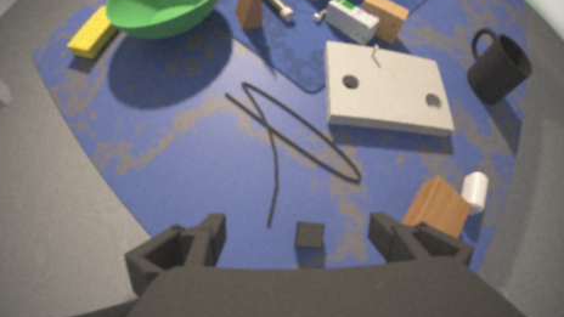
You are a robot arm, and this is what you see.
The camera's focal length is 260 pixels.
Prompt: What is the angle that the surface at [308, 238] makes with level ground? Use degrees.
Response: 0 degrees

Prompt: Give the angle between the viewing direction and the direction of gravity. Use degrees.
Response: 20 degrees

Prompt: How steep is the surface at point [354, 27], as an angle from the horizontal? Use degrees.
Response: 89 degrees

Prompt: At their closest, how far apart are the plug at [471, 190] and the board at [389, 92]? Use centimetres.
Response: 5.1 centimeters

